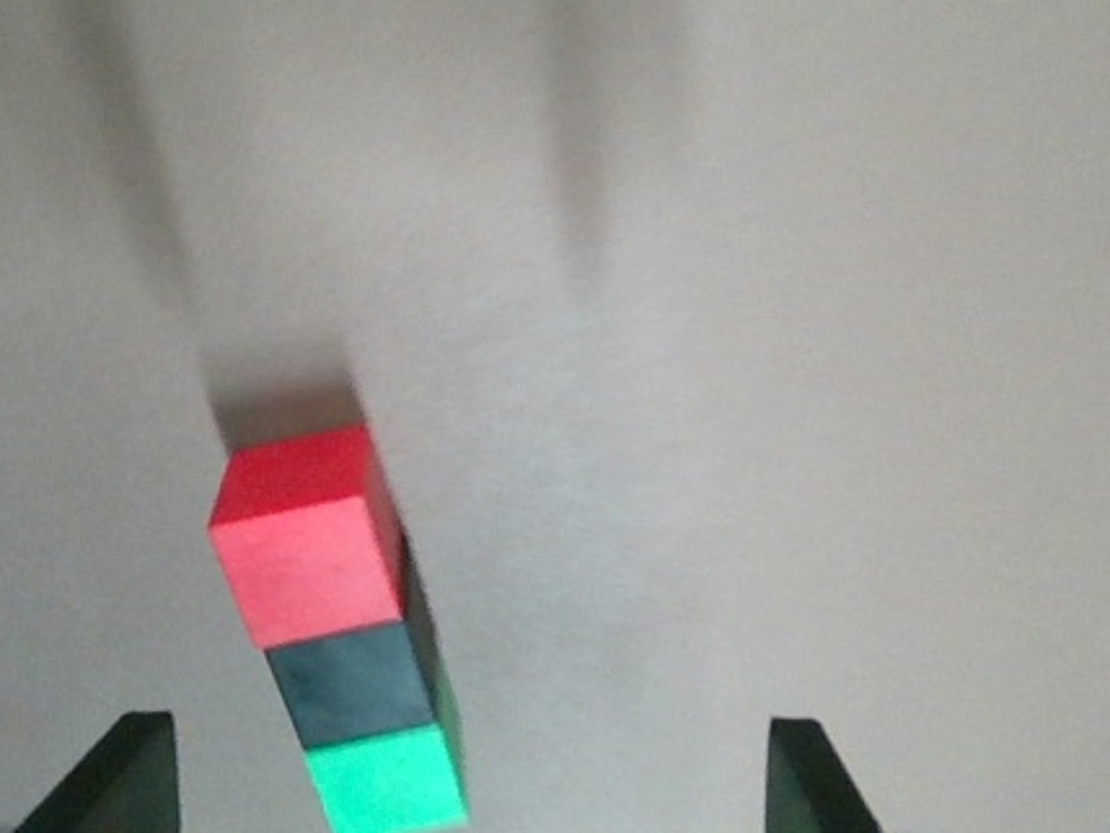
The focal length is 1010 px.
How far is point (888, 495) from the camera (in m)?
0.257
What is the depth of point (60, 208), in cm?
21.3
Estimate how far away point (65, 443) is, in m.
0.237
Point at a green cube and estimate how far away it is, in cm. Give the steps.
Position in the image: (389, 785)
Opposite edges: (320, 796), (458, 750)
Size in the image = √((458 − 320)² + (796 − 750)²) = 145 px
Real size ≈ 3.3 cm
Depth = focal length × real size / size in the image = 1010 × 3.3 / 145 = 23.0 cm
